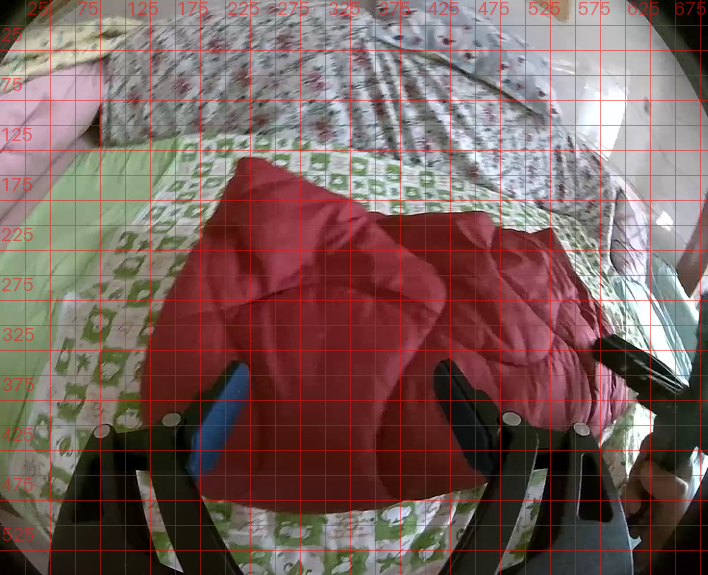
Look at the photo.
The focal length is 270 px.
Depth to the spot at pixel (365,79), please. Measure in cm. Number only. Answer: 42.8
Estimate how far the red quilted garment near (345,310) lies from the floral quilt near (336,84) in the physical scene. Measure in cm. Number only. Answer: 48.6
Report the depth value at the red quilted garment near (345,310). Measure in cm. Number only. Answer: 18.3
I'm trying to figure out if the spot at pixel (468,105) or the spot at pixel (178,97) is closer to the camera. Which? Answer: spot at pixel (178,97)
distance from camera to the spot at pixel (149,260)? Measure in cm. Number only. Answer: 29.0
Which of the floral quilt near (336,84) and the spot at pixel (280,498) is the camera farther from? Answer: floral quilt near (336,84)
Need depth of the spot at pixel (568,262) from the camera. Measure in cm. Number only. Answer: 30.3
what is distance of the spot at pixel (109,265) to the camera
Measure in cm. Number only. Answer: 26.9
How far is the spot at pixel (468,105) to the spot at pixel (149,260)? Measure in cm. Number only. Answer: 71.0
